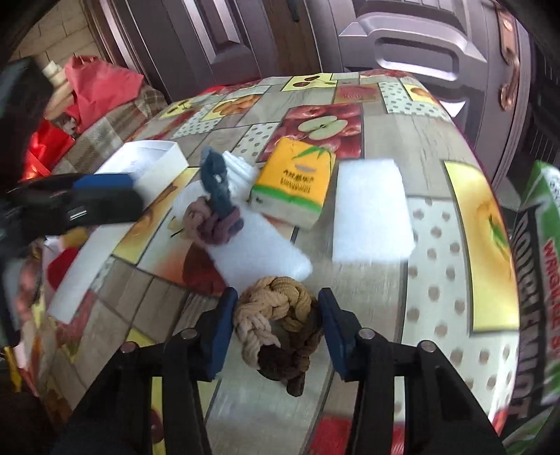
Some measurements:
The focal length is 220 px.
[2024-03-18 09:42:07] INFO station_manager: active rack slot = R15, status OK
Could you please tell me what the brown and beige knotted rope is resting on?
It is resting on a table covered with a patterned, patchwork-style tablecloth.
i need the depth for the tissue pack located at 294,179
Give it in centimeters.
Roughly 15.7 cm.
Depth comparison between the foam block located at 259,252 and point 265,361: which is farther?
The foam block located at 259,252.
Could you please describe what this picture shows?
A black gripper reaches over a table with a patchwork-patterned cover, where knotted ropes, white packs and a yellow-orange pack are lying, with chairs in the background.
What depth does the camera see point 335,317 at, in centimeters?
Roughly 9.0 cm.
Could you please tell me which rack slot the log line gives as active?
Rack slot R15
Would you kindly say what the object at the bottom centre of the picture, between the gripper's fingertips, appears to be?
It appears to be a knotted piece of brown and beige rope, like a rope toy.
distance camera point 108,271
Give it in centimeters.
Roughly 20.3 cm.
